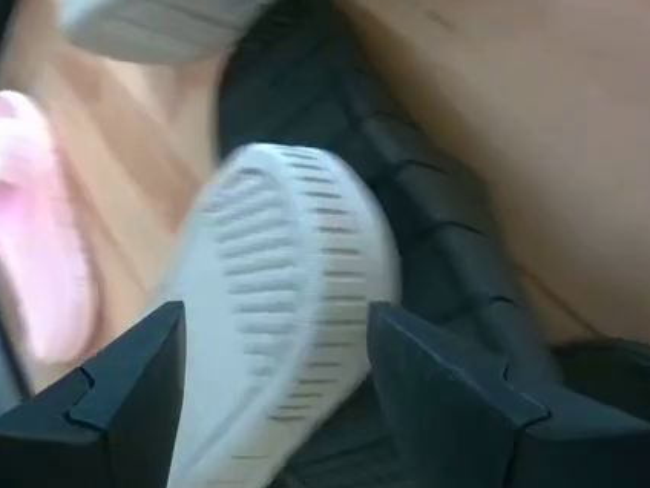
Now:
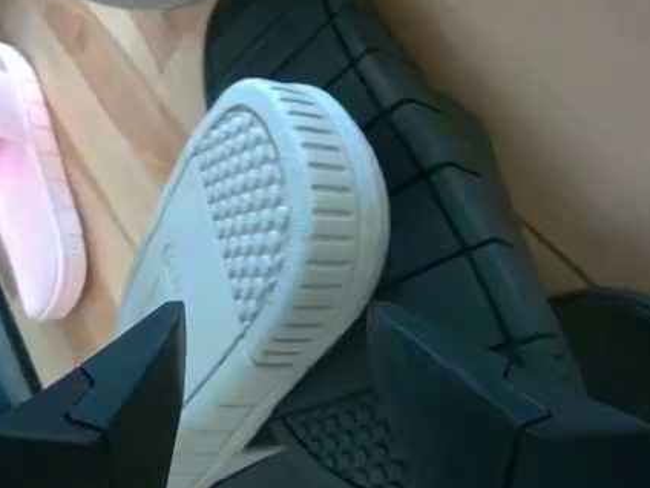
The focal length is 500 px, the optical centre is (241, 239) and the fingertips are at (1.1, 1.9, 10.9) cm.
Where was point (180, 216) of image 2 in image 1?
[191, 267]
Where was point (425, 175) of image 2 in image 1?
[430, 234]
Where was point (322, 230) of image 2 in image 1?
[334, 292]
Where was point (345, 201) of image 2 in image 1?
[355, 263]
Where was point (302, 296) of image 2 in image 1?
[314, 354]
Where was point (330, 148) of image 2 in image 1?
[339, 211]
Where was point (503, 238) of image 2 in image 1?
[507, 296]
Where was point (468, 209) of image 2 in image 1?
[472, 267]
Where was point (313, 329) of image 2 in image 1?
[325, 385]
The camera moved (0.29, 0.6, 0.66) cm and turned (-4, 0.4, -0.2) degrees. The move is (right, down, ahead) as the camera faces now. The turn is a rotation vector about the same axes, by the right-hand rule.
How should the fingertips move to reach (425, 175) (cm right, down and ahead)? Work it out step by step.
Match in image 1: (430, 234)
Lens distortion: small
Corrected for the turn = (430, 234) rotated by (4, -0.4, 0.2) degrees = (427, 200)
Parallax in y = 200 - 175 = 25 px
Pixels from centre = 200 - 239 = -39 px
Depth = (focal length * move down - pixels from centre * move ahead) / parallax = (500 * 0.6 - (-39) * 0.66) / 25 = (300 - (-25.74)) / 25 = 325.74 / 25 = 13.0 cm
Right of the camera = (x - centre x) * depth / focal length = (425 - 241) * 13.0 / 500 = 4.8 cm
Down from the camera = (y - centre y) * depth / focal length = (175 - 239) * 13.0 / 500 = -1.7 cm
From the fingertips = (right, down, depth) - fingertips = (4.8, -1.7, 13.0) - (1.1, 1.9, 10.9) = (3.7, -3.6, 2.1) cm
If I closed now, would that point be between the fingertips? no
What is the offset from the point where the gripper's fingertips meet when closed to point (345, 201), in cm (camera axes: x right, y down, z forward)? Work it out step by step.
Match in image 1: (355, 263)
Lens distortion: small
Corrected for the turn = (355, 263) rotated by (4, -0.4, 0.2) degrees = (351, 228)
Parallax in y = 228 - 201 = 27 px
Pixels from centre = 228 - 239 = -11 px
Depth = (focal length * move down - pixels from centre * move ahead) / parallax = (500 * 0.6 - (-11) * 0.66) / 27 = (300 - (-7.26)) / 27 = 307.26 / 27 = 11.4 cm
Right of the camera = (x - centre x) * depth / focal length = (345 - 241) * 11.4 / 500 = 2.4 cm
Down from the camera = (y - centre y) * depth / focal length = (201 - 239) * 11.4 / 500 = -0.9 cm
From the fingertips = (right, down, depth) - fingertips = (2.4, -0.9, 11.4) - (1.1, 1.9, 10.9) = (1.3, -2.8, 0.5) cm
If I closed now, would that point be between the fingertips? no
